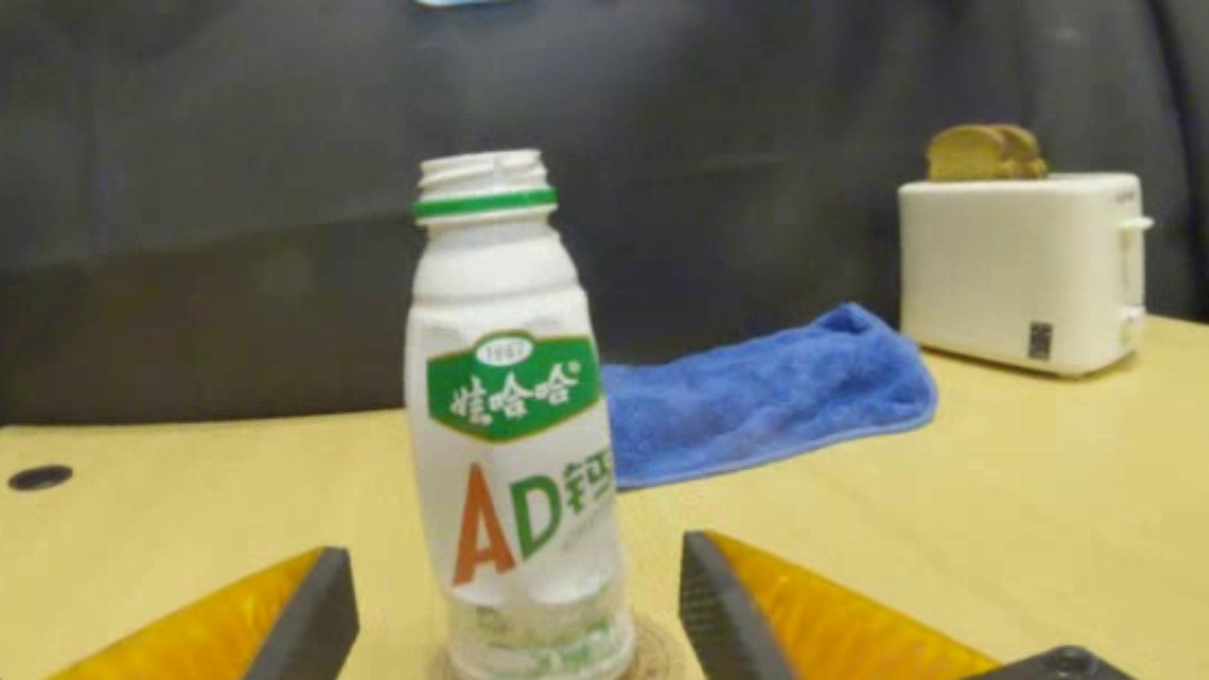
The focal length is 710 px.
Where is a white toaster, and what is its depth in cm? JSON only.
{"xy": [1025, 248], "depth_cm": 46.0}
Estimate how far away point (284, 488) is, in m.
0.466
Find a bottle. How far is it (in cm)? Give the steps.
Location: (507, 420)
Endpoints: (413, 445), (609, 419)
Span in pixels = sqrt((609 - 413)^2 + (445 - 419)^2) = 198 px
Physical span ≈ 5.6 cm
Distance = focal length * physical span / span in pixels = 710 * 5.6 / 198 = 20.1 cm
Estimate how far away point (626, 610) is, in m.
0.218
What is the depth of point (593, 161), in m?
0.583
